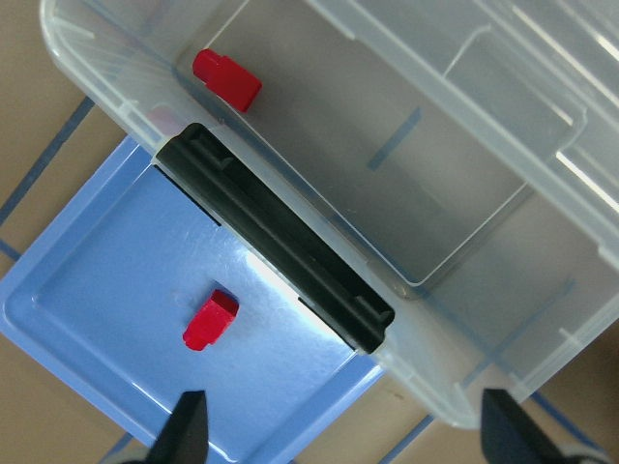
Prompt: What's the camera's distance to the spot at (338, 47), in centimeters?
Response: 41.0 cm

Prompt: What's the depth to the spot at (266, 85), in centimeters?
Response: 41.4 cm

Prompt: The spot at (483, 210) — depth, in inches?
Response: 17.6 in

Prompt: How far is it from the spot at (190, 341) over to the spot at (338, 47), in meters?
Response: 0.312 m

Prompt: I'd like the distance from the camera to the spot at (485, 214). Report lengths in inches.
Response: 17.7 in

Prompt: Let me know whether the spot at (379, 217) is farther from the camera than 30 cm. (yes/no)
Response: Yes

